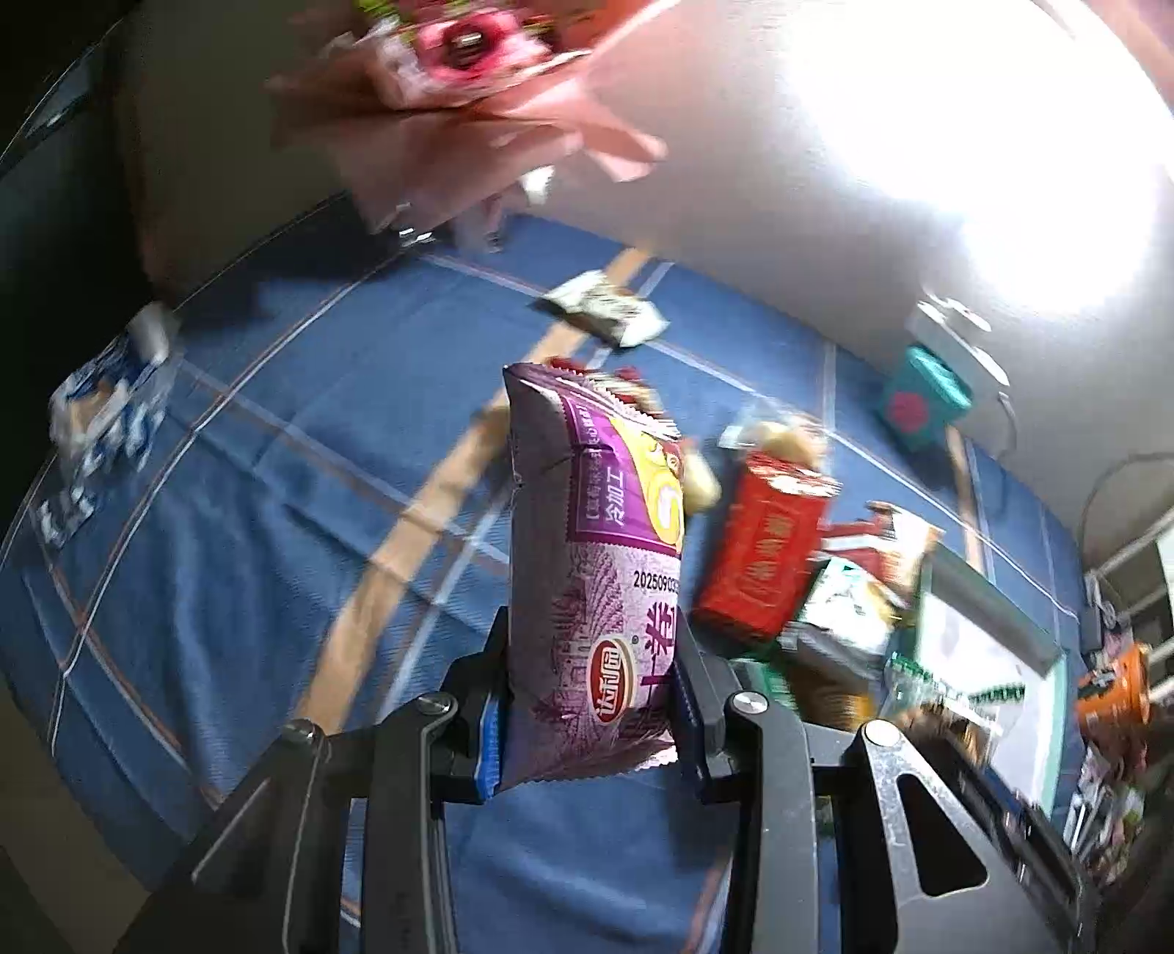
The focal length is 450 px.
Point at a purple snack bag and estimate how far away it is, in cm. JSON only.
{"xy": [595, 558], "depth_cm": 9.1}
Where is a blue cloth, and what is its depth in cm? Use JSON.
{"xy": [243, 514], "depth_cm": 22.3}
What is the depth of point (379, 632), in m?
0.210
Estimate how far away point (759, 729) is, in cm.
7.0
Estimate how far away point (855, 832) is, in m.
0.051
